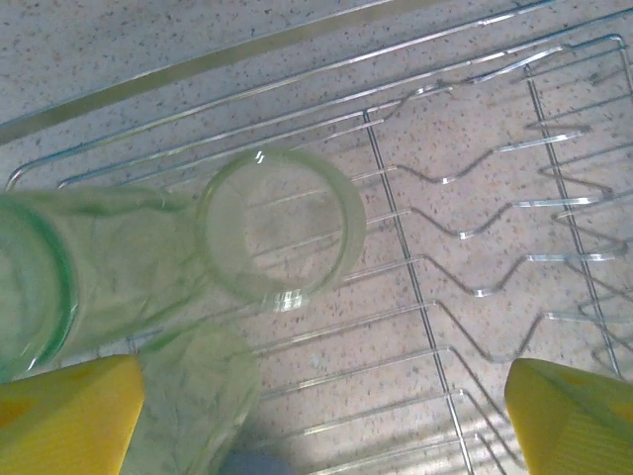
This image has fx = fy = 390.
> what's the forward distance to the pale green cup located at [282, 224] from the fingertips along the gripper's axis
(Unit: millimetres)
Around 183 mm
> From the jaws, how far left or right is the pale green cup located at [282, 224]? (Unit: millimetres)
Left 29 mm
